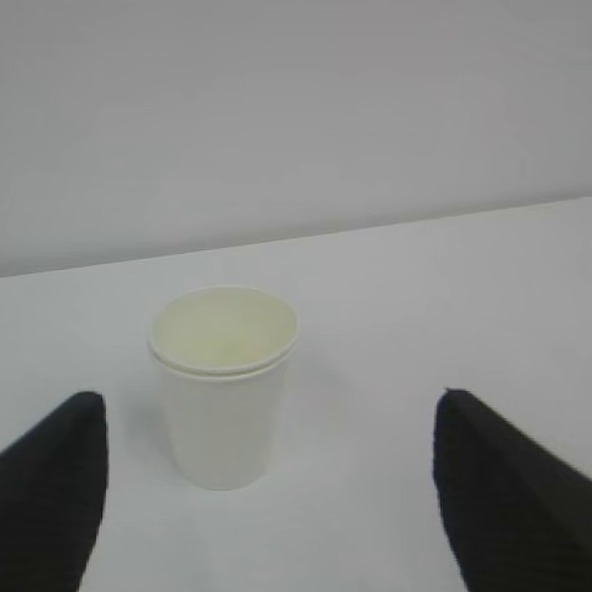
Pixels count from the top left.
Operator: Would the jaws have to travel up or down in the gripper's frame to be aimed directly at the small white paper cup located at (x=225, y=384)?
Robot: You'd move down.
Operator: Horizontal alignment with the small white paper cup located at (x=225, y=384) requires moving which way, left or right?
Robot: Should be left.
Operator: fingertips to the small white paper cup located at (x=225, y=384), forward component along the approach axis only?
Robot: Roughly 13.0 centimeters.
